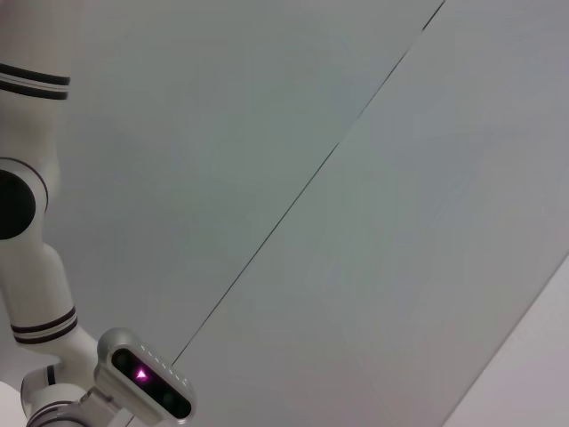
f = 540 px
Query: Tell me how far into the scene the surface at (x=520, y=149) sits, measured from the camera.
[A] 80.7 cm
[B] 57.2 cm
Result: [A]
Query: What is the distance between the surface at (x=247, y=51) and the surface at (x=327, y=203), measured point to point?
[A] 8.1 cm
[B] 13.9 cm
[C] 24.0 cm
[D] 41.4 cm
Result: [C]
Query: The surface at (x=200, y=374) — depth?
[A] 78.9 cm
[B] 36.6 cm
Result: [A]
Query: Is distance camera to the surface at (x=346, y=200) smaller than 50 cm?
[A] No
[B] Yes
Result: [A]
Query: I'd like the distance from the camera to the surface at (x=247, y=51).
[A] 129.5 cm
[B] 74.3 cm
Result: [B]
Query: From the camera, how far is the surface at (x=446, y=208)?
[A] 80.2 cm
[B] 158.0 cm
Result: [A]
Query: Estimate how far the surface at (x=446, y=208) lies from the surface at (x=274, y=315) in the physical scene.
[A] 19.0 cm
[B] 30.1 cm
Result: [B]
